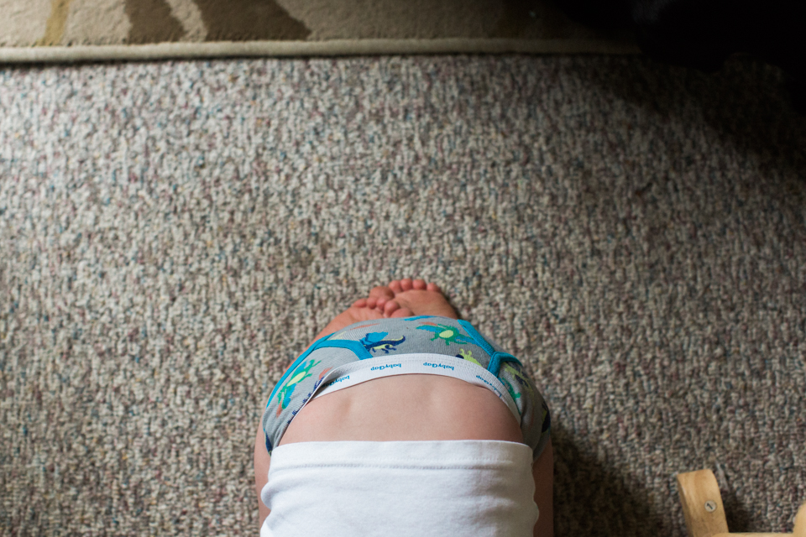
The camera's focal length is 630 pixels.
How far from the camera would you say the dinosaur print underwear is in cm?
46 centimetres
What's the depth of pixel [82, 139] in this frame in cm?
66 centimetres
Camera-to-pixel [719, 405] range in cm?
62 centimetres
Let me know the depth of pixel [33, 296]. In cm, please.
63 centimetres
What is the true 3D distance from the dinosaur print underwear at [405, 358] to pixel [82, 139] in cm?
44 centimetres
